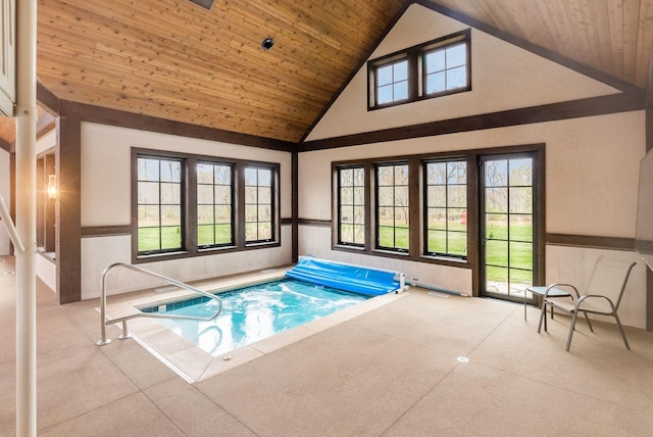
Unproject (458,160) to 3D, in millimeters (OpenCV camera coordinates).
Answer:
(2189, -955, 5688)

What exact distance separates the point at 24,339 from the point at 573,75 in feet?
19.4

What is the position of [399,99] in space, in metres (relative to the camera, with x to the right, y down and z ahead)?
(1.35, -2.21, 6.37)

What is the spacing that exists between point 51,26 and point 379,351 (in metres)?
5.17

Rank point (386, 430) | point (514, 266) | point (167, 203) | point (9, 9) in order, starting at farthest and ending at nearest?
1. point (167, 203)
2. point (514, 266)
3. point (386, 430)
4. point (9, 9)

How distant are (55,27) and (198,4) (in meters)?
1.65

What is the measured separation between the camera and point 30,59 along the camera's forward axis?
1153mm

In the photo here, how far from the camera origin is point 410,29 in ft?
20.1

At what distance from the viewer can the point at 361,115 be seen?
6.89 meters

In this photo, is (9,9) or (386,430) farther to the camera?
(386,430)

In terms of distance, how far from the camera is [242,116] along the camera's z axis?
669 cm

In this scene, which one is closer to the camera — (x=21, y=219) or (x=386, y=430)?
(x=21, y=219)

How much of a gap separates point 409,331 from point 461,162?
303 cm

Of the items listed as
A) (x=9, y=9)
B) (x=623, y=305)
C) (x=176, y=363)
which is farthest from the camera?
(x=623, y=305)

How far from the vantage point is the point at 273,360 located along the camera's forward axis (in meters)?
3.27

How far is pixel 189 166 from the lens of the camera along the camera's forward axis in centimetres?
633

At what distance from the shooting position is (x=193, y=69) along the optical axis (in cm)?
529

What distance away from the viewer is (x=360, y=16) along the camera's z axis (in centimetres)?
591

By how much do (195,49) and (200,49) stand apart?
74 millimetres

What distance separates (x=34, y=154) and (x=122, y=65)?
175 inches

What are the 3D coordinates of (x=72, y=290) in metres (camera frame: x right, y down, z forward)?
(-3.70, 1.05, 5.02)

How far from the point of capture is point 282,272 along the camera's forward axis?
23.9 feet

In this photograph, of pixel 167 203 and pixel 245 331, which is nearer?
pixel 245 331
